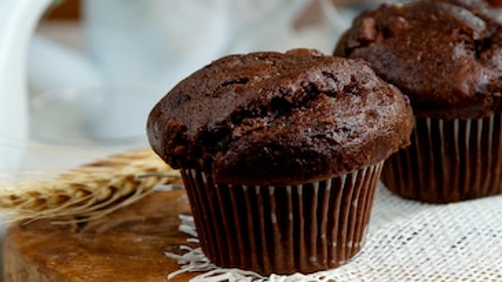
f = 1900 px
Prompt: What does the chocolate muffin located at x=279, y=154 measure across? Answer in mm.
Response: around 71 millimeters

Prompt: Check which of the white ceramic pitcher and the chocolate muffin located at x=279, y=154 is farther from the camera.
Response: the white ceramic pitcher

